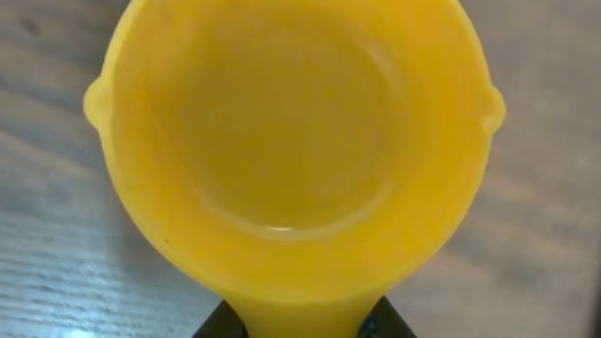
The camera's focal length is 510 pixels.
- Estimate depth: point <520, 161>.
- 179 millimetres
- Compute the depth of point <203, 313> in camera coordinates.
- 157 millimetres
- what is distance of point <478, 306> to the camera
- 178 millimetres
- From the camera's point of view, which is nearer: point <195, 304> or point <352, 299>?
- Point <352, 299>
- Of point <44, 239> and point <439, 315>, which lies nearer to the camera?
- Point <44, 239>
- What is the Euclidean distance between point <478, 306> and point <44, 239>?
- 142 millimetres
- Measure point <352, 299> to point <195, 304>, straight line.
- 88 millimetres
